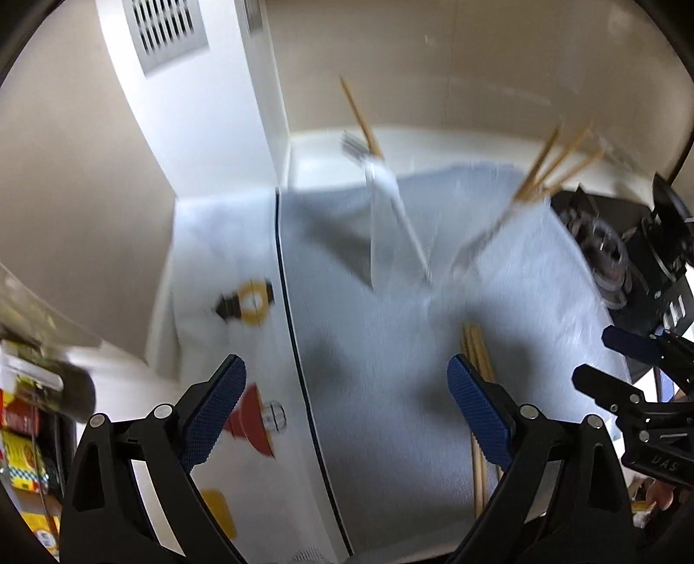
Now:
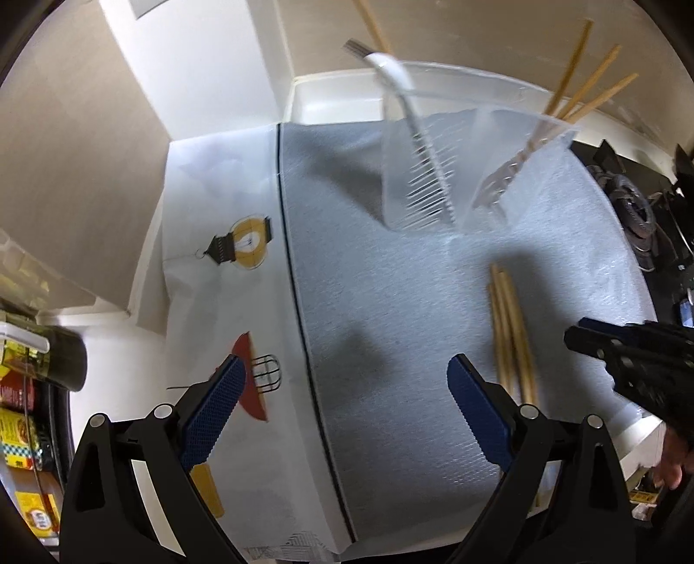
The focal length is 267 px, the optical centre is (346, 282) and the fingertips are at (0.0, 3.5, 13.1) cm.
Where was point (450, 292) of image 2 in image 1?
[428, 347]
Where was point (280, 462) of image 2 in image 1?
[286, 490]
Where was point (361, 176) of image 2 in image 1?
[351, 241]
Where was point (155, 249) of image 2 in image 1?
[167, 306]
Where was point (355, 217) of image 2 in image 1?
[346, 280]
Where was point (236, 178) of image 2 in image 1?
[239, 241]
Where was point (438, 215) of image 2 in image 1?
[418, 279]
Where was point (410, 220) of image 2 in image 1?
[394, 283]
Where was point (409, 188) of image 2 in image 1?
[392, 255]
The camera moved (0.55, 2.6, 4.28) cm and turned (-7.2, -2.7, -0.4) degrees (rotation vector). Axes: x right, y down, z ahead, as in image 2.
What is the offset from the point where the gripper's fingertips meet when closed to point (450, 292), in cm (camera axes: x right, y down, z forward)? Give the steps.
In image 1: (428, 347)
Lens distortion: too large to triangulate
Estimated depth: about 22.6 cm
Right of the camera: about 9.3 cm
Down from the camera: about 0.9 cm
Offset = (right, down, depth) - fingertips = (9.3, 0.9, 22.6) - (0.0, 3.5, 13.1) = (9.3, -2.6, 9.5) cm
Between the fingers? no
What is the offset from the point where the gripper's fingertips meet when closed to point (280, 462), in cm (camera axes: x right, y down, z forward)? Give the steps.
In image 1: (286, 490)
Lens distortion: too large to triangulate
Estimated depth: about 17.5 cm
Right of the camera: about -5.3 cm
Down from the camera: about 14.5 cm
Offset = (right, down, depth) - fingertips = (-5.3, 14.5, 17.5) - (0.0, 3.5, 13.1) = (-5.3, 11.0, 4.4) cm
Between the fingers? no
